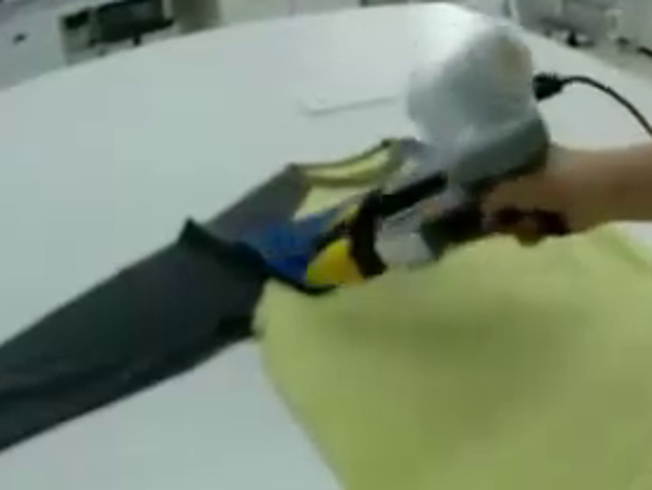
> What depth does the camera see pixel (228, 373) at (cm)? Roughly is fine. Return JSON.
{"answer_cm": 32}
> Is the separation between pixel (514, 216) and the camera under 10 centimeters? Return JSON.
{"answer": false}
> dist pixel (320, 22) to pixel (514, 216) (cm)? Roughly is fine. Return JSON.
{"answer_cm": 96}
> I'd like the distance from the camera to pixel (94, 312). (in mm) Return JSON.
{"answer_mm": 361}
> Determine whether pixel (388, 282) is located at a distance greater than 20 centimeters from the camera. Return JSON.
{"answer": true}
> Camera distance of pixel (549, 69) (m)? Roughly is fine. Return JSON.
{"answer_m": 0.85}
